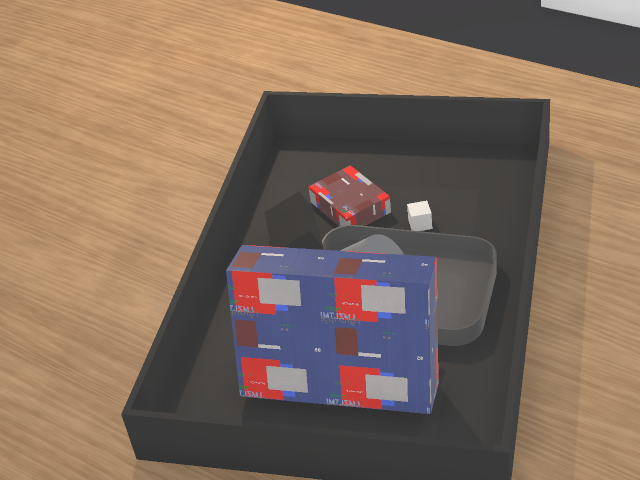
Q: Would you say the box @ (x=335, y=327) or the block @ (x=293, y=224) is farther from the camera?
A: block
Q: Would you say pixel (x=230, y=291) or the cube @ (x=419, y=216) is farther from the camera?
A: cube @ (x=419, y=216)
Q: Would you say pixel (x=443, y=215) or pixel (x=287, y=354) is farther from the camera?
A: pixel (x=443, y=215)
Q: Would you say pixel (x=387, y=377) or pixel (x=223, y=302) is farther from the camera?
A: pixel (x=223, y=302)
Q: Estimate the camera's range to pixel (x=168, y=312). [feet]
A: 4.3
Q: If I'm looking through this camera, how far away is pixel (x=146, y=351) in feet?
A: 4.5
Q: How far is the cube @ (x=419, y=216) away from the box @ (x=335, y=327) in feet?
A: 1.0
